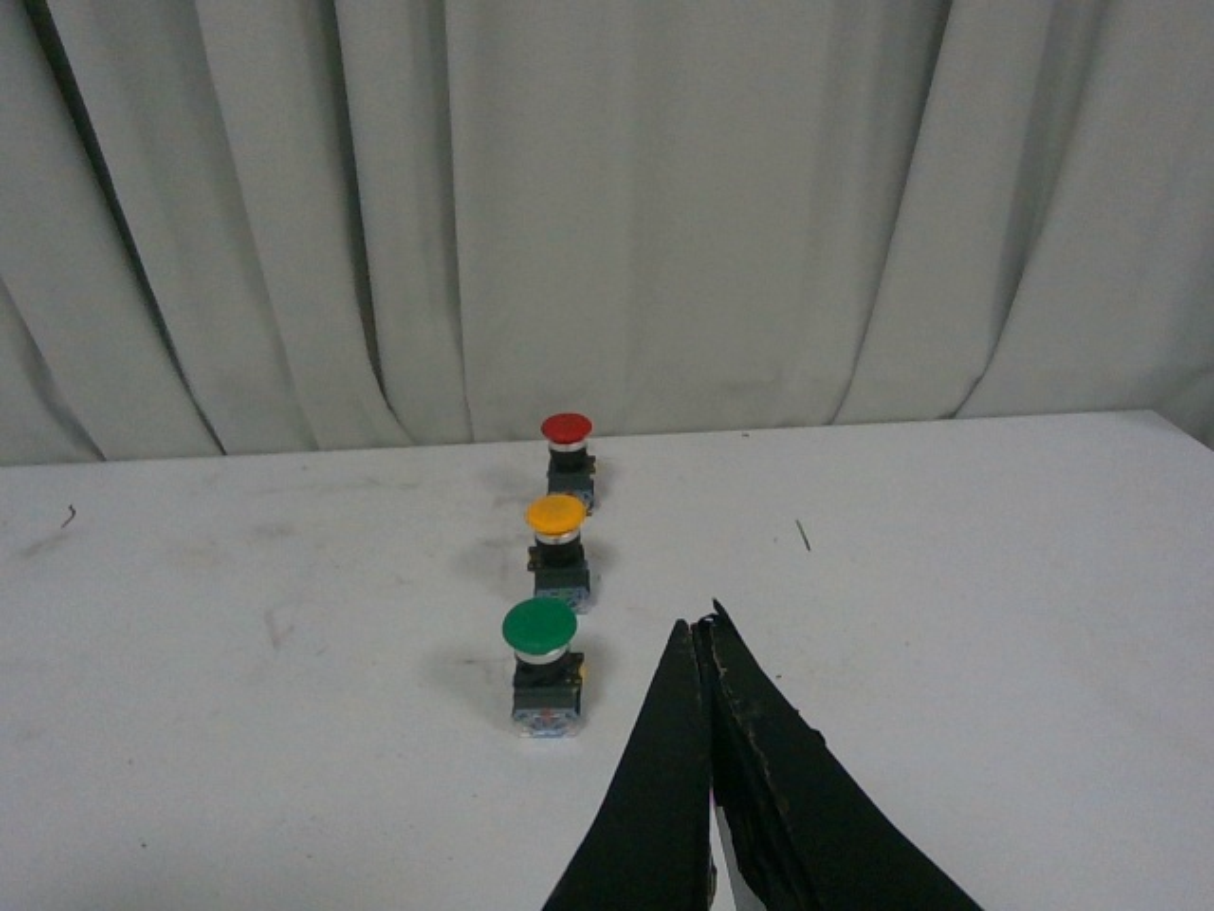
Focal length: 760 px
the red button at (566, 427) to the green button at (541, 625) dist: 205 millimeters
the green button at (541, 625) width, estimated: 37 millimeters
nearer of the yellow button at (558, 513) and the green button at (541, 625): the green button
